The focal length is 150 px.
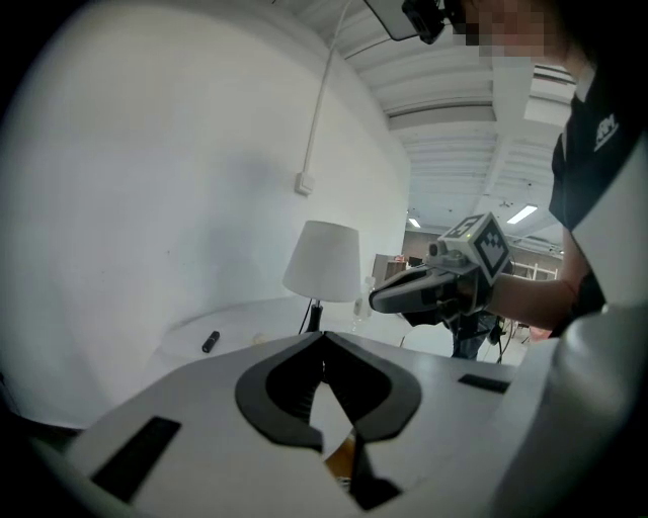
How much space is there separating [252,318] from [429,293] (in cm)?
57.9

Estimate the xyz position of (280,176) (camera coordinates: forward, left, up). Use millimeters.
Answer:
(620, 190, 368)

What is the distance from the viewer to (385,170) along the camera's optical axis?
52.60 inches

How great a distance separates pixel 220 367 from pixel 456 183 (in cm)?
369.4

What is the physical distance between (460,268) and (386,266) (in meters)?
1.332

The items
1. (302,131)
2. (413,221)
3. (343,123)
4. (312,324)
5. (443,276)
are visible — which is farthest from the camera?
(413,221)

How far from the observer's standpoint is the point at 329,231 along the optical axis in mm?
339

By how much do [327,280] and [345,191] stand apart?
81.5 centimetres

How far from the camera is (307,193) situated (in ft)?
2.408

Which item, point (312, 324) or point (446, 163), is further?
point (446, 163)

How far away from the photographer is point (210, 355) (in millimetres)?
303

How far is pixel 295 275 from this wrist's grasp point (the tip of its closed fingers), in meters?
0.253

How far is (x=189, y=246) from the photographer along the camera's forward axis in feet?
1.396

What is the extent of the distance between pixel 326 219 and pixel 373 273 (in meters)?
0.837

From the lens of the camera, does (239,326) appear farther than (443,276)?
Yes

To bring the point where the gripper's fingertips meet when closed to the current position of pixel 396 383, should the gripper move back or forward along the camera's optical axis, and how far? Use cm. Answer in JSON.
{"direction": "back", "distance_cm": 6.2}

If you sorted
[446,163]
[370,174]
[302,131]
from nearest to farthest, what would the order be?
1. [302,131]
2. [370,174]
3. [446,163]

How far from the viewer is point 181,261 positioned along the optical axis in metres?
0.412

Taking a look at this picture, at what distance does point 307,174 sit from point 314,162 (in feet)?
0.386

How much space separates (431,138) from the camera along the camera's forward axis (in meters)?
1.556

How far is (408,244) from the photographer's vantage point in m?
4.768

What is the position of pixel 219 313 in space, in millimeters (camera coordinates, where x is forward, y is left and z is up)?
(508, 405, -211)

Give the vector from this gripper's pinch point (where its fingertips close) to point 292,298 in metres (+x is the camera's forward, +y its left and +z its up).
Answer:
(0.675, 0.175, -0.159)

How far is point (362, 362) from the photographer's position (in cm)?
6.9

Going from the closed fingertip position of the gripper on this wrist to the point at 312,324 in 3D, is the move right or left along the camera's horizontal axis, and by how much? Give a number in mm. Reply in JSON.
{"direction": "left", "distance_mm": 42}

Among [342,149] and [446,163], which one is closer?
[342,149]

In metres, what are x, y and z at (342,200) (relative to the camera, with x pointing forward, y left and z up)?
(0.959, -0.124, 0.381)
